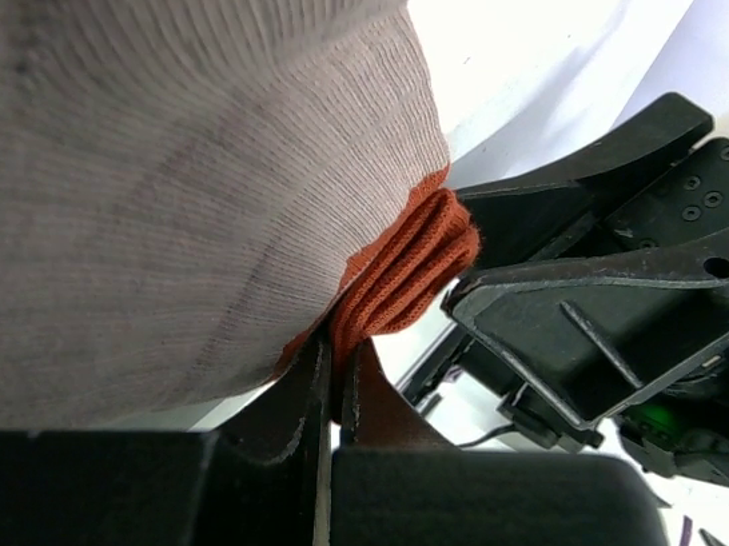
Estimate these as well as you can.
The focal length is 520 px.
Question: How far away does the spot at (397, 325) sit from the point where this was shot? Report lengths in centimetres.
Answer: Along the camera's viewing axis, the spot at (397, 325) is 13.8 centimeters out.

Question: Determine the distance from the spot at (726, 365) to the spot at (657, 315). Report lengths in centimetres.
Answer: The distance from the spot at (726, 365) to the spot at (657, 315) is 8.9 centimeters.

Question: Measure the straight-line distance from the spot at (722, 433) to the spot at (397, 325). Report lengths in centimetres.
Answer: The actual distance between the spot at (722, 433) and the spot at (397, 325) is close to 21.7 centimeters.

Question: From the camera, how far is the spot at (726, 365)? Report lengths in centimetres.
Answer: The spot at (726, 365) has a depth from the camera of 22.3 centimeters.

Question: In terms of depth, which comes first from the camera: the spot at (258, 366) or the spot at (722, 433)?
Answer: Of the spot at (258, 366) and the spot at (722, 433), the shallower in depth is the spot at (258, 366).

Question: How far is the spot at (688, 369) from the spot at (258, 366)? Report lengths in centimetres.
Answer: The distance separating the spot at (688, 369) and the spot at (258, 366) is roughly 13.9 centimeters.

